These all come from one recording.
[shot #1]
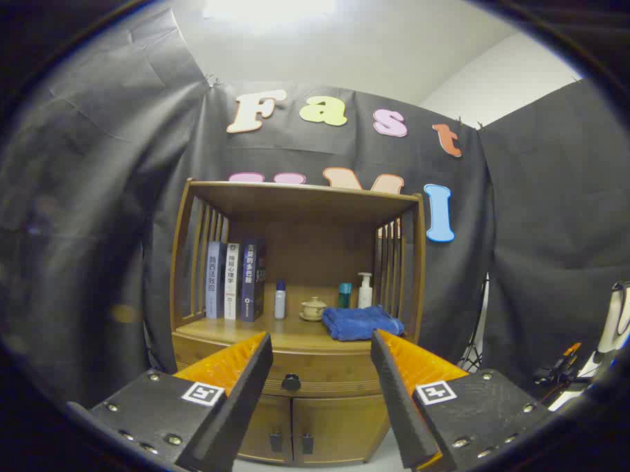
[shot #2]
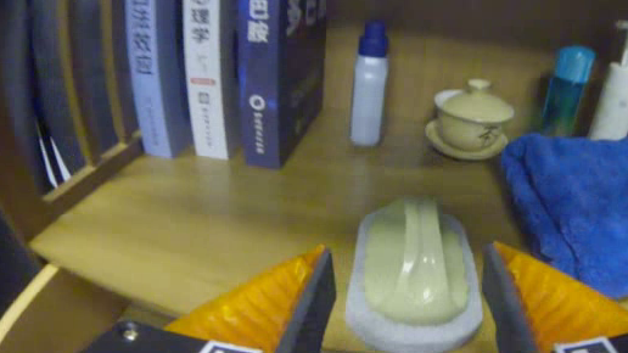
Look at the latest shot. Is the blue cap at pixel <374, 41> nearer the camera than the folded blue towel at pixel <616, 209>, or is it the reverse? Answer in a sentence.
Of the two, the blue cap at pixel <374, 41> and the folded blue towel at pixel <616, 209>, the one nearest the camera is the folded blue towel.
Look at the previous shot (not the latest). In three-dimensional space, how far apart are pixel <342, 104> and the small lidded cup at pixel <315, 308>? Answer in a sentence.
Going straight from pixel <342, 104> to the small lidded cup at pixel <315, 308> covers 1116 mm.
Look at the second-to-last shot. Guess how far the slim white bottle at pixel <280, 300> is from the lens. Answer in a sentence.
The z-distance from the camera to the slim white bottle at pixel <280, 300> is 665 mm.
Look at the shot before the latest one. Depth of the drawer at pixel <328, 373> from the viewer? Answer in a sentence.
The drawer at pixel <328, 373> is at a depth of 378 mm.
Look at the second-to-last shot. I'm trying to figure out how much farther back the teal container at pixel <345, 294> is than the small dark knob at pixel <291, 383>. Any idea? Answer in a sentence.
From the camera, the teal container at pixel <345, 294> is more distant than the small dark knob at pixel <291, 383> by 337 mm.
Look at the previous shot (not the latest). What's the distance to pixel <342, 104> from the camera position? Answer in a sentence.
Pixel <342, 104> lies at roughly 1005 mm from the camera.
